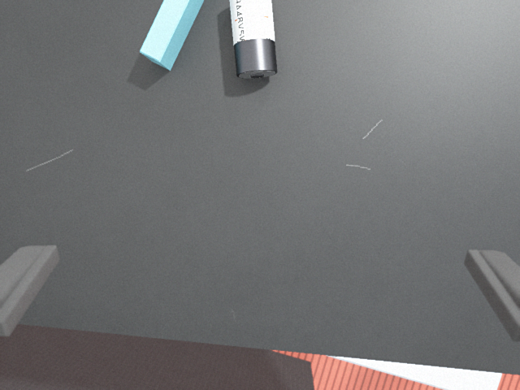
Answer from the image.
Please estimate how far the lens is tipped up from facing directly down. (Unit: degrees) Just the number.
5
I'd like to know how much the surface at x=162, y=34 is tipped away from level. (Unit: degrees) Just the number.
0
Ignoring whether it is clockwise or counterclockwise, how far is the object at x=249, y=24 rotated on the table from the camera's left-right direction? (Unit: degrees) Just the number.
85
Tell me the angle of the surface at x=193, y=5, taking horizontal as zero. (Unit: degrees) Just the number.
90
